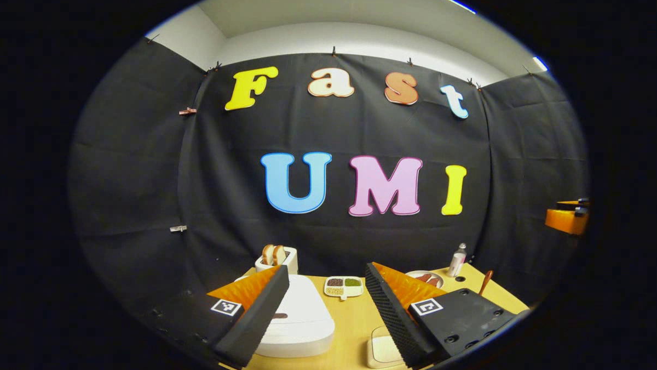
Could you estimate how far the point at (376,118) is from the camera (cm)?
76.6 centimeters
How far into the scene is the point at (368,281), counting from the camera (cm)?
13.1 centimeters
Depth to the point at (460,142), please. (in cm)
75.0 centimeters
